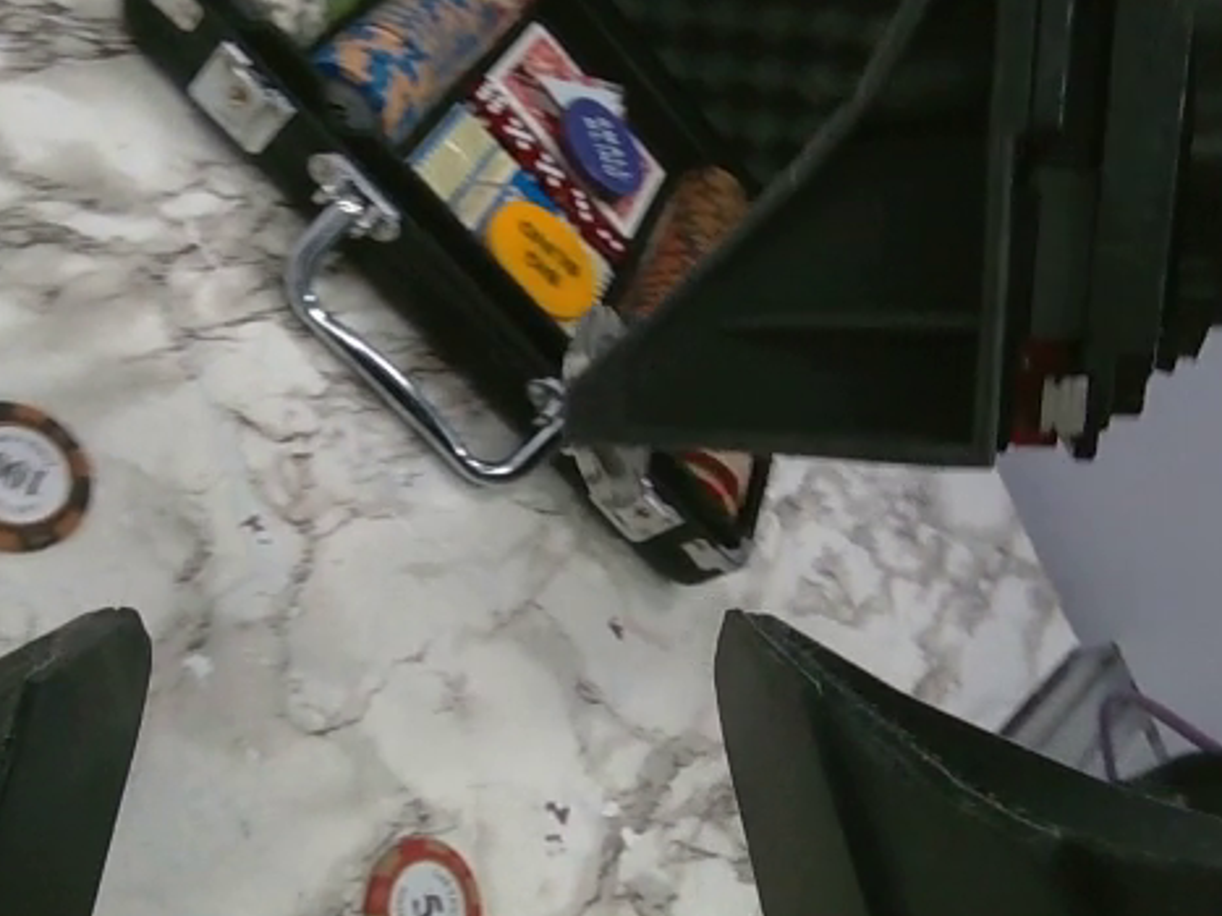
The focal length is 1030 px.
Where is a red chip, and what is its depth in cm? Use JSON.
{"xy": [422, 906], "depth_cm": 28.9}
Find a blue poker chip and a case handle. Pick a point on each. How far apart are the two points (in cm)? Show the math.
Blue poker chip: pixel (603, 147), depth ≈ 43.9 cm
Case handle: pixel (357, 213), depth ≈ 33.1 cm
Offset across the image ≈ 11.0 cm
Depth offset = 43.9 - 33.1 = 10.8 cm
Distance = sqrt(offset across the image^2 + depth offset^2) = sqrt(11.0^2 + 10.8^2) = 15.4 cm
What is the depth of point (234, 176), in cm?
34.4
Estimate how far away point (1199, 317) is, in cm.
17.2
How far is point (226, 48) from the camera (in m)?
0.315
